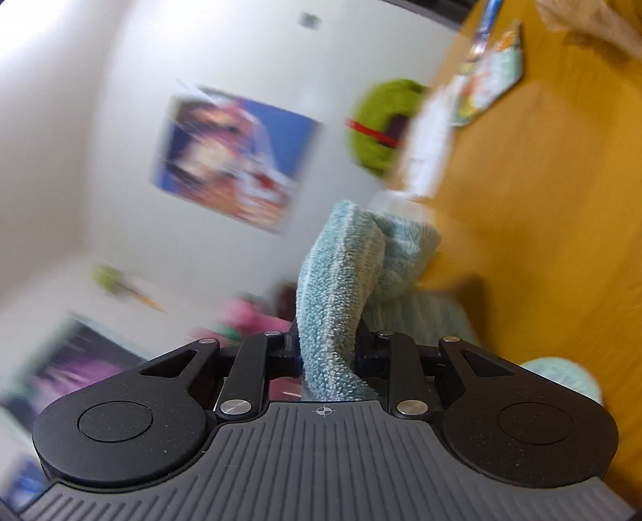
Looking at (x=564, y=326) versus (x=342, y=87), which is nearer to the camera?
(x=564, y=326)

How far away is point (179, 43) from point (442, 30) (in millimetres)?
1563

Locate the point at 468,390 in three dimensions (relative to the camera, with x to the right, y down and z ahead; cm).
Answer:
(3.3, 3.2, 6.0)

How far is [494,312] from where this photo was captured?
18.8 cm

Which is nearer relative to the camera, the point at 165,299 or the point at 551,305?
the point at 551,305

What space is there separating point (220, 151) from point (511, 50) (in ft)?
5.397

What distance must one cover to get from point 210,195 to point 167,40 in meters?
1.112

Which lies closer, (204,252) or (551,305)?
(551,305)

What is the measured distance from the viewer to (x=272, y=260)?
71.88 inches

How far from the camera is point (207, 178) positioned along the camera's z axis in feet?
5.444

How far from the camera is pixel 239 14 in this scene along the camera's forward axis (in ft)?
4.192

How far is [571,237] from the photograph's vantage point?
0.432 ft

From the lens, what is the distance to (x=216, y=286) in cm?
192.7

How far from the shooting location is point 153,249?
6.108 feet

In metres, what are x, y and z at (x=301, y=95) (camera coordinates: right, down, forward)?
(-0.147, -0.857, 1.454)

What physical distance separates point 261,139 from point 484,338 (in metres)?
1.609

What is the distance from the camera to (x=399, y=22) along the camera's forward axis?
4.077 ft

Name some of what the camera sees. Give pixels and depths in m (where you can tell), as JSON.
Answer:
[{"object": "colourful packet", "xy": [494, 68], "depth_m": 0.263}, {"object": "pink bottle", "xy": [249, 317]}]
